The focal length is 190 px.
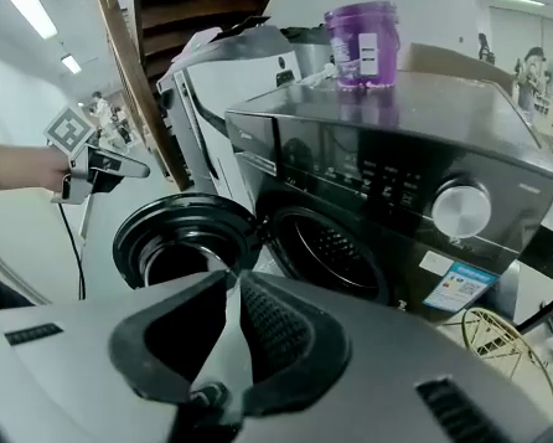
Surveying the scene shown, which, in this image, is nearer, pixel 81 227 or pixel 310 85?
pixel 310 85

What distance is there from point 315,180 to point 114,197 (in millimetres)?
2518

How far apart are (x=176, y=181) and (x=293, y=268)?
4.944 ft

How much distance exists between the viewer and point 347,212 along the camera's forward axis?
0.299 metres

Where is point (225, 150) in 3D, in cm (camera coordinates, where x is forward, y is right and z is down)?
(74.2, -21.6, -30.2)

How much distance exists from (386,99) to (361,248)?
0.820 ft

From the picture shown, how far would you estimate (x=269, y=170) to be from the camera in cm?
38.7

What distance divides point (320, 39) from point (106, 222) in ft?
8.023

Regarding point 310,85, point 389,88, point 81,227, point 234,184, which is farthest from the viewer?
point 81,227

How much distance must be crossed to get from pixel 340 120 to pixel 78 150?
384mm

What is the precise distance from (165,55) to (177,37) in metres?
0.204

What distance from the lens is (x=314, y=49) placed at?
0.835 m

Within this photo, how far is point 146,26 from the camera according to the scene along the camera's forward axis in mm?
625

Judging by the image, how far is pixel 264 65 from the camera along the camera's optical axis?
540 millimetres

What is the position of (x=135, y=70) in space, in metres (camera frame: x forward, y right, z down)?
(0.884, -1.061, -1.156)

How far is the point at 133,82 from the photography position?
92.9cm

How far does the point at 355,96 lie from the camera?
0.943 feet

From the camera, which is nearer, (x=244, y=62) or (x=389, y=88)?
(x=389, y=88)

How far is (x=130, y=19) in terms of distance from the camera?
1.747ft

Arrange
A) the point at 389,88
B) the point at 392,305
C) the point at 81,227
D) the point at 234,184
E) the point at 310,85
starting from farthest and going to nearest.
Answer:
1. the point at 81,227
2. the point at 234,184
3. the point at 310,85
4. the point at 392,305
5. the point at 389,88

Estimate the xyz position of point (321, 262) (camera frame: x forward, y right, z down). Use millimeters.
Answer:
(705, 165, 150)

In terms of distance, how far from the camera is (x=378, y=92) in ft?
0.948

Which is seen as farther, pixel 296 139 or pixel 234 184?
pixel 234 184
